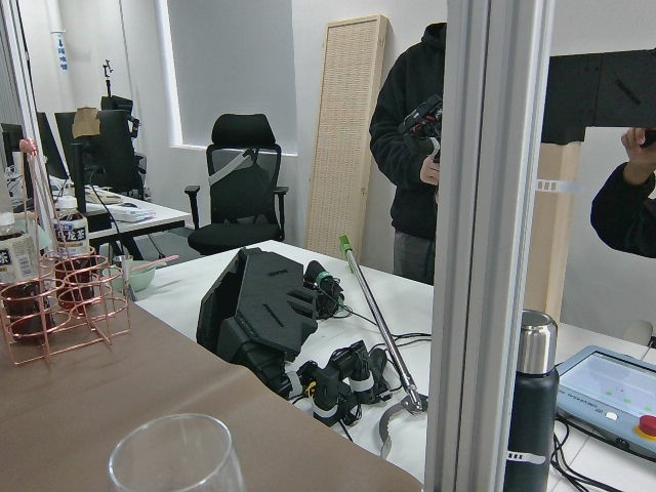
Depth check: which is nearer the camera, the spot at pixel (142, 477) or the spot at pixel (355, 394)?
Answer: The spot at pixel (142, 477)
I want to know how far the spot at pixel (113, 231) is from the camera.
Answer: 1940 mm
If I'm looking through this camera, how far away is the spot at pixel (364, 177)?
Answer: 2692 mm
